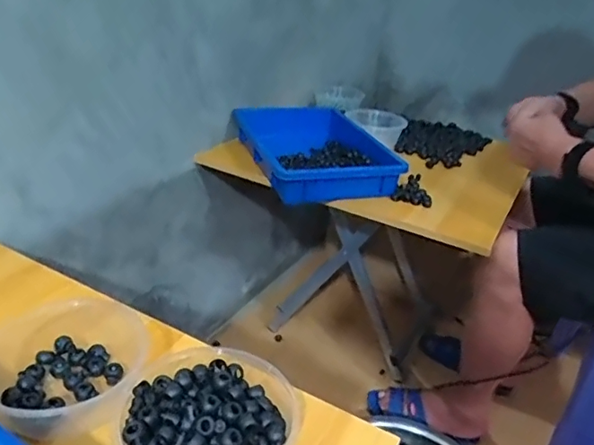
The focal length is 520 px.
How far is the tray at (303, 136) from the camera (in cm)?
95.4
